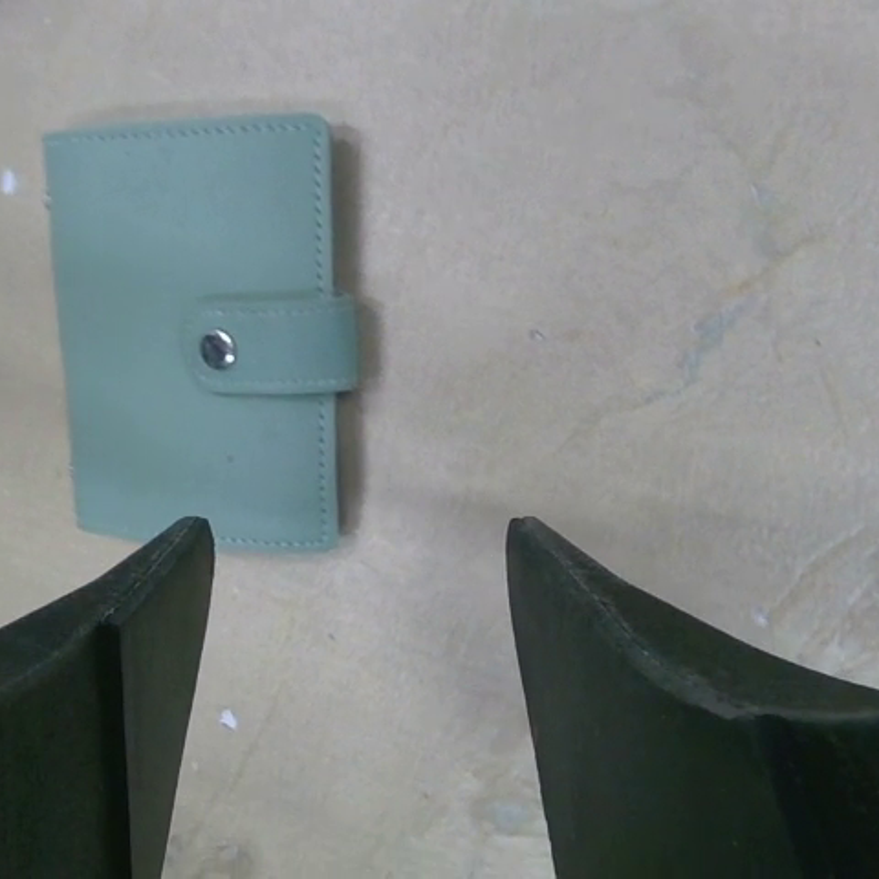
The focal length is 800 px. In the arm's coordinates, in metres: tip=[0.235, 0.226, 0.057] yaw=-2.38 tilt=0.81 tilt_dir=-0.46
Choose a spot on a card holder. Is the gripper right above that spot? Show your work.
Card holder: pixel (207, 321)
Going straight down, the gripper lands at: (429, 486)
Offset right in the image ≈ -0.048 m
Offset up in the image ≈ 0.041 m
Image right, in the arm's axes = (cos(yaw), sin(yaw)) = (cos(-2.38), sin(-2.38)) = (-0.724, -0.690)
Image up, in the arm's axes = (-sin(yaw), cos(yaw)) = (0.690, -0.724)
Move = offset right * image right + offset up * image up = -0.048 * (-0.724, -0.690) + 0.041 * (0.690, -0.724) = (0.063, 0.003) m
Goal = tip + move = (0.235, 0.226) + (0.063, 0.003) = (0.298, 0.229) m
Distance to move = sqrt(0.063^2 + 0.003^2) = 0.063 m
Lined up (within 0.02 m)? 0.063 >= 0.02, so no
